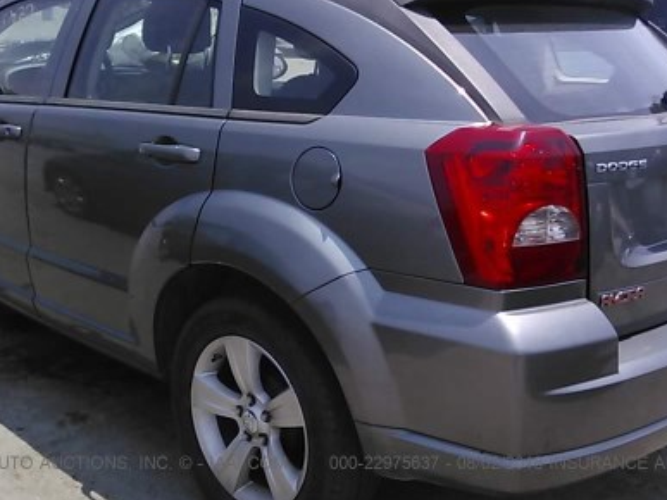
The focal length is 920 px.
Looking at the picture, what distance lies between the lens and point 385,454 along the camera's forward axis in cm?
246

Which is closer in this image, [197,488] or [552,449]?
[552,449]

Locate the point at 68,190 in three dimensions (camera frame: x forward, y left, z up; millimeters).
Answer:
(3389, 987, 221)

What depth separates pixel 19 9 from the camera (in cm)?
400

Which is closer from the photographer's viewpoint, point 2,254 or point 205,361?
point 205,361

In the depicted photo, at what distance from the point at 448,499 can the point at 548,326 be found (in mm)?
1144

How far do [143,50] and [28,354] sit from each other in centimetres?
176

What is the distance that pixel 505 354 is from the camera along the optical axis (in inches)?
87.5

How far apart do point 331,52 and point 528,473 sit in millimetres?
1296

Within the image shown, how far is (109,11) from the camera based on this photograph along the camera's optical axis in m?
3.45

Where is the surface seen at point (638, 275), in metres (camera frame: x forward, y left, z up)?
(2.53, -0.84, -0.07)

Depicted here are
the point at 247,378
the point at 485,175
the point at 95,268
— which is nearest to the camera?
the point at 485,175

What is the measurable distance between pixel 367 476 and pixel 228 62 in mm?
1363

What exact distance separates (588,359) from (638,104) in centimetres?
94

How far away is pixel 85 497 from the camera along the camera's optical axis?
3.15m

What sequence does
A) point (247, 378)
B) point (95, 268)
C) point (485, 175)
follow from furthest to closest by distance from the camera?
point (95, 268), point (247, 378), point (485, 175)

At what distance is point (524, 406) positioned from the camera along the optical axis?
2249 mm

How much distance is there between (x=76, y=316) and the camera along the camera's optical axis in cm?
349

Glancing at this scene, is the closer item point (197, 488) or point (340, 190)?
point (340, 190)

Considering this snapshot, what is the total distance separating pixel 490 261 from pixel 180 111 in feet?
4.13

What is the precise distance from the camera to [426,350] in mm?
2327

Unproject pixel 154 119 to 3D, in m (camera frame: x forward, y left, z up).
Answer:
(3.08, 0.60, 0.44)

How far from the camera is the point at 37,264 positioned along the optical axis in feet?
11.9
